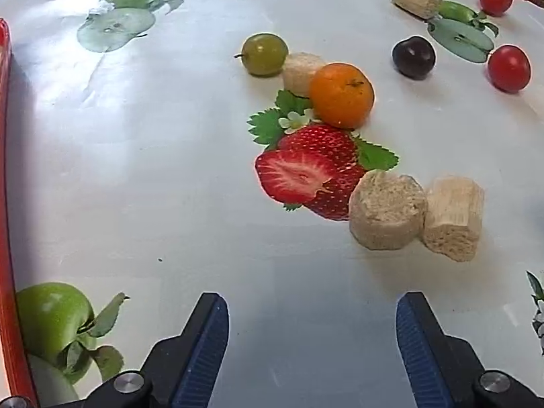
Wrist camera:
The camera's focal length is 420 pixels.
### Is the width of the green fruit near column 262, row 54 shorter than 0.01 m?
no

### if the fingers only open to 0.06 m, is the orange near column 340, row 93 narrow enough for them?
yes

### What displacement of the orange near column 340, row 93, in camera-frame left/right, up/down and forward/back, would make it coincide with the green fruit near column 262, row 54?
left: 0.043 m, up: 0.030 m, forward: 0.022 m

